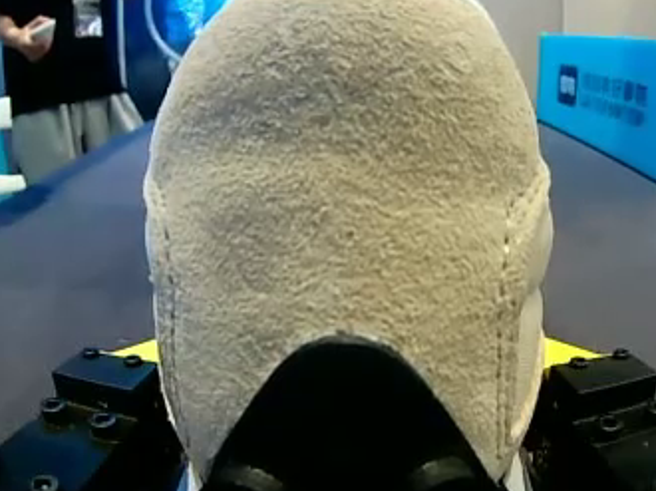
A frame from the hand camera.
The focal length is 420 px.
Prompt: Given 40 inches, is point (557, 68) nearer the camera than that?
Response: yes

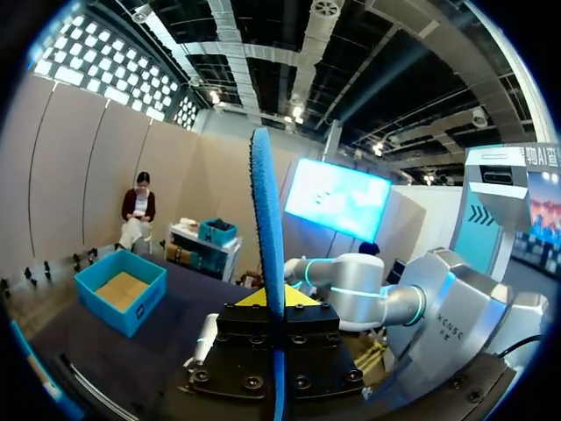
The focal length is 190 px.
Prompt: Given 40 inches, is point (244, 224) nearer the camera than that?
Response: no

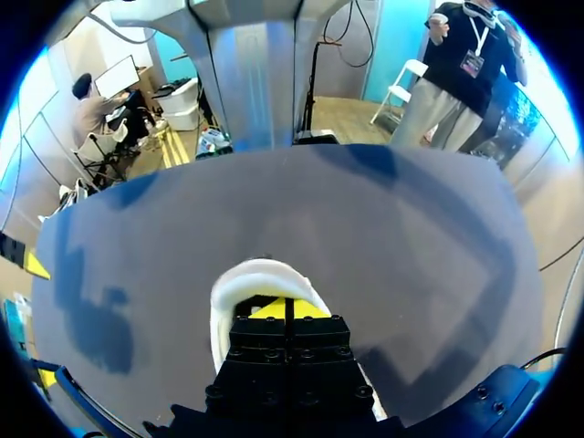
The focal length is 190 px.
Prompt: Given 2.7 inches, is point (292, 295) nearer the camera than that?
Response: no

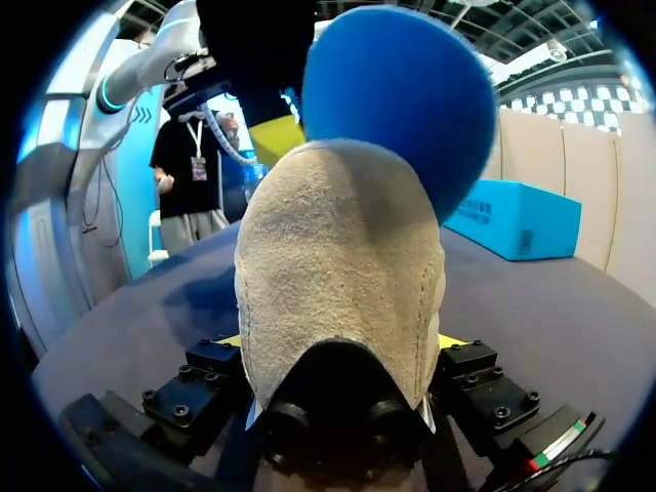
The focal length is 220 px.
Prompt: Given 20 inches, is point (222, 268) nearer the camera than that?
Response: yes

